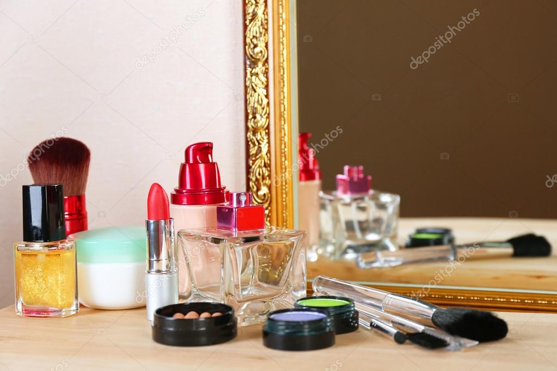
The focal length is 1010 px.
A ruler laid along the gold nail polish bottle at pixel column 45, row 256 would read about 8 cm.
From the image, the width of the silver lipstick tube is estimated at 2 cm.
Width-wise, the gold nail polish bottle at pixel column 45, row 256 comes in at 4 cm.
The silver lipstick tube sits 63 cm from the camera.
